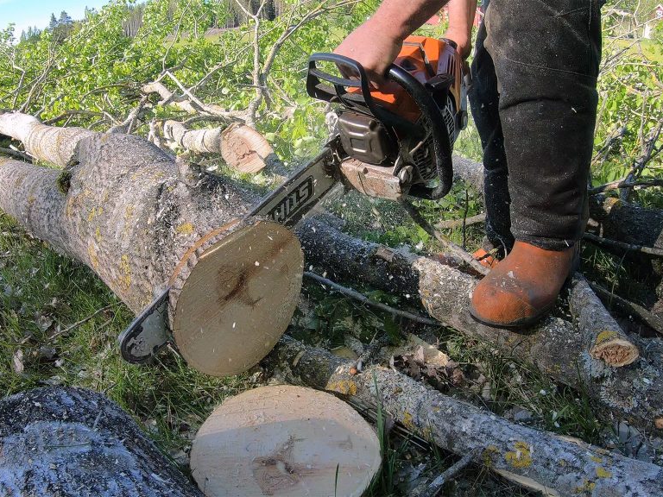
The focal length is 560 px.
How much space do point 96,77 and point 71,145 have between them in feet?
4.39

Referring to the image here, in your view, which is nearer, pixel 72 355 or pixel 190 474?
pixel 190 474

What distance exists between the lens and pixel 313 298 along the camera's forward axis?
2.66 metres

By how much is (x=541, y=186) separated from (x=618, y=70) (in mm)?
2714

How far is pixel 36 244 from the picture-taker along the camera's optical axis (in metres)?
3.59

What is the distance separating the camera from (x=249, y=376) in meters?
2.20

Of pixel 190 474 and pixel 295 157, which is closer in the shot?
pixel 190 474

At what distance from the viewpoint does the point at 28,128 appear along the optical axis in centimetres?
465

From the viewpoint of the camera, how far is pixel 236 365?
202 cm

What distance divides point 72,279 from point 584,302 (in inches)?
101

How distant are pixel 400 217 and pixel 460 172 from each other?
16.8 inches

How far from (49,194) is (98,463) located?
202cm

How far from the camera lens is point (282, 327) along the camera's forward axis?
2122 mm

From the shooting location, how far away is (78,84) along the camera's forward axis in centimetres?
480

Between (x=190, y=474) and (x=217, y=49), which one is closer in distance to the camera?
(x=190, y=474)

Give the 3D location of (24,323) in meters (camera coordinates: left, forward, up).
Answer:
(1.53, 2.76, -0.37)

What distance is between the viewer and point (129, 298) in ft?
7.38

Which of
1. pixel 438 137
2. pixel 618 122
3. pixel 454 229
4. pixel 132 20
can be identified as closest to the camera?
pixel 438 137

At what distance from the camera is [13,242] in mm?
3641

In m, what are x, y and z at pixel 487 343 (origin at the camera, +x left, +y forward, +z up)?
(-0.61, 2.21, -0.37)

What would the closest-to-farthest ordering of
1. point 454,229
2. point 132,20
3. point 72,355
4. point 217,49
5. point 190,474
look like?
point 190,474, point 72,355, point 454,229, point 217,49, point 132,20

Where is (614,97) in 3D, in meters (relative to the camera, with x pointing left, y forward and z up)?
(-1.82, 3.67, 0.97)

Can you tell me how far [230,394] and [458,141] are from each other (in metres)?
3.03
